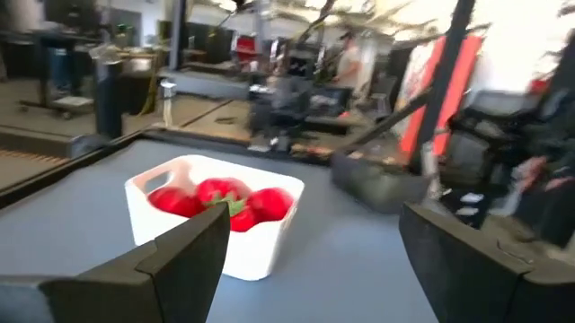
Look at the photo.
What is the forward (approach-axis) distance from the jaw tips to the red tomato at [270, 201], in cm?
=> Around 24.9 cm forward.
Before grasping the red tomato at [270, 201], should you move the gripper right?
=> no
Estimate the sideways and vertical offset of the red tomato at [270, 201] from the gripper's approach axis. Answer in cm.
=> Go 3.6 cm left and 12.2 cm down.
